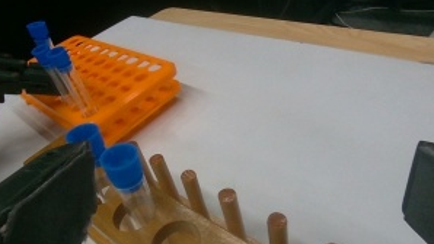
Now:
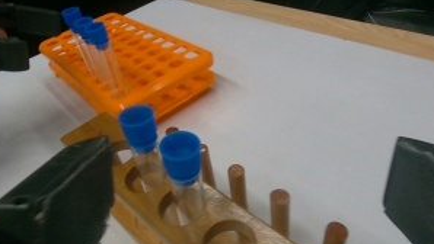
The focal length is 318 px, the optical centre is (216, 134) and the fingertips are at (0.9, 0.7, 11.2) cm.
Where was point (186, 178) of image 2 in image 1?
[128, 186]
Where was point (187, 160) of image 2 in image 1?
[126, 169]
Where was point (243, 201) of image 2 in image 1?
[201, 203]
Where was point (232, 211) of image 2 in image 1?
[179, 212]
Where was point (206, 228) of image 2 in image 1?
[156, 231]
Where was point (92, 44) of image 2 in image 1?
[55, 68]
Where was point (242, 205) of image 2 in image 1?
[198, 208]
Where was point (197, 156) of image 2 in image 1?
[136, 164]
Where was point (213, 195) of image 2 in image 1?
[160, 199]
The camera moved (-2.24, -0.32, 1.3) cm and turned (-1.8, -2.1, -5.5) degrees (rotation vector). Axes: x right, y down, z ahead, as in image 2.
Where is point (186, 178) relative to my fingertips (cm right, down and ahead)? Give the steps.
Match in image 1: (128, 186)
Lens distortion: small
Corrected for the turn = (128, 186) rotated by (1.8, 2.1, 5.5) degrees = (137, 167)
Disparity in x = 137 - 186 = -49 px
Pixels from centre = 137 - 216 = -79 px
Depth = (focal length * move right - pixels from centre * move ahead) / disparity = (318 * (-2.24) - (-79) * 1.3) / (-49) = (-712.32 - (-102.7)) / (-49) = -609.62 / (-49) = 12.4 cm
Right of the camera = (x - centre x) * depth / focal length = (186 - 216) * 12.4 / 318 = -1.2 cm
Down from the camera = (y - centre y) * depth / focal length = (178 - 134) * 12.4 / 318 = 1.7 cm
Offset = (right, down, depth) - fingertips = (-1.2, 1.7, 12.4) - (0.9, 0.7, 11.2) = (-2.1, 1.0, 1.2) cm
Is that point where the fingertips would close? maybe
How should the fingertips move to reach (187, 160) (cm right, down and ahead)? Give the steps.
Match in image 1: (126, 169)
Lens distortion: small
Corrected for the turn = (126, 169) rotated by (1.8, 2.1, 5.5) degrees = (136, 151)
Disparity in x = 136 - 187 = -51 px
Pixels from centre = 136 - 216 = -80 px
Depth = (focal length * move right - pixels from centre * move ahead) / disparity = (318 * (-2.24) - (-80) * 1.3) / (-51) = (-712.32 - (-104)) / (-51) = -608.32 / (-51) = 11.9 cm
Right of the camera = (x - centre x) * depth / focal length = (187 - 216) * 11.9 / 318 = -1.1 cm
Down from the camera = (y - centre y) * depth / focal length = (160 - 134) * 11.9 / 318 = 1.0 cm
Offset = (right, down, depth) - fingertips = (-1.1, 1.0, 11.9) - (0.9, 0.7, 11.2) = (-2.0, 0.3, 0.7) cm
Is that point where the fingertips would close? maybe
